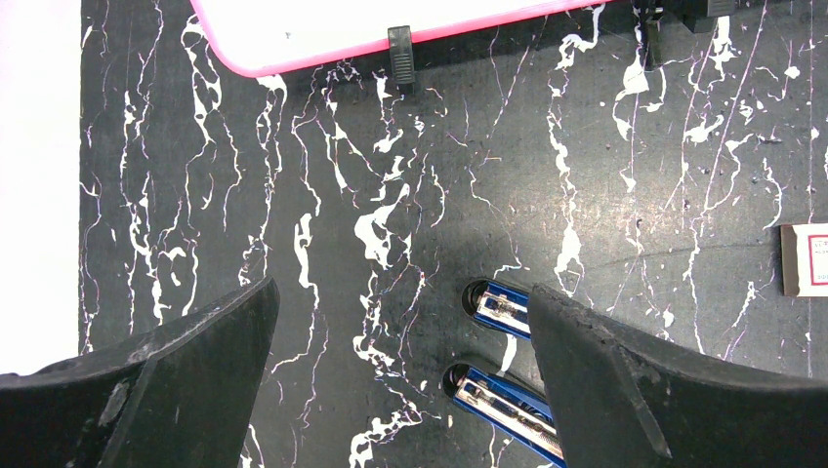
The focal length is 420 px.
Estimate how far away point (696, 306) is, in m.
0.242
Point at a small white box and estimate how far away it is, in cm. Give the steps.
Location: (803, 236)
Edges: (804, 224), (804, 296)
Size in pixels = 296 − 224 = 72 px
Actual size ≈ 3.8 cm
Depth = focal length × actual size ÷ size in pixels = 420 × 3.8 ÷ 72 = 22.2 cm
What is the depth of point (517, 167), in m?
0.267
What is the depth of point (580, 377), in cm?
10.3
